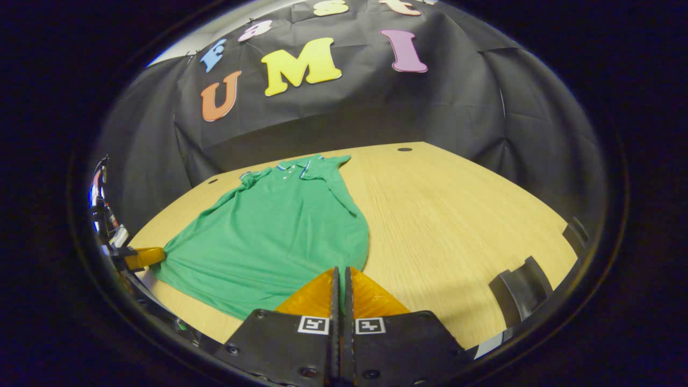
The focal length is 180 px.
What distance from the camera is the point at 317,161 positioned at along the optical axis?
52.5 cm

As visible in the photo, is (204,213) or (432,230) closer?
(432,230)

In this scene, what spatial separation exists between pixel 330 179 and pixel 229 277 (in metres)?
0.299

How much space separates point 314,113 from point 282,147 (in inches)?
8.90

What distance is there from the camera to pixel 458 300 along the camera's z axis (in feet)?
0.343

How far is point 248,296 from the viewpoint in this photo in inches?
5.24

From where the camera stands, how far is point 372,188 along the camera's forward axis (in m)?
0.331

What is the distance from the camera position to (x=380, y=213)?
25.3 centimetres

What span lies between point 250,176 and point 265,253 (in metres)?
0.374

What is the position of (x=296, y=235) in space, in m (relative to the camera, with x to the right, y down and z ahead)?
(-0.068, 0.058, 0.227)

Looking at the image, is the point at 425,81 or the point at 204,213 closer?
the point at 204,213

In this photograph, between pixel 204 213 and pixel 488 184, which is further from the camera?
pixel 204 213

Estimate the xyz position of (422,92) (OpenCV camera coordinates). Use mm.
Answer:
(317, -500, 532)

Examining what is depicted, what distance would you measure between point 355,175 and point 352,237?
0.750ft

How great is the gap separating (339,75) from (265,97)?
1.135 ft

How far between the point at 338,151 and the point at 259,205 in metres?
0.463

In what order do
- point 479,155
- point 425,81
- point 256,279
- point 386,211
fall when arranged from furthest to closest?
1. point 479,155
2. point 425,81
3. point 386,211
4. point 256,279

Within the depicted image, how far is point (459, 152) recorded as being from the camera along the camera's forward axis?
61.6 cm

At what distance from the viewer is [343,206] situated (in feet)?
0.939

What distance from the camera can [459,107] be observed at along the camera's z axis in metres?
0.518

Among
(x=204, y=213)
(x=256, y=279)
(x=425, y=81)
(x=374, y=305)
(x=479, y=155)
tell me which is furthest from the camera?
(x=479, y=155)

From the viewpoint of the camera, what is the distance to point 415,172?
38.0 centimetres

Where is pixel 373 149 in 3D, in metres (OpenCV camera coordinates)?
(0.108, -0.216, 0.641)
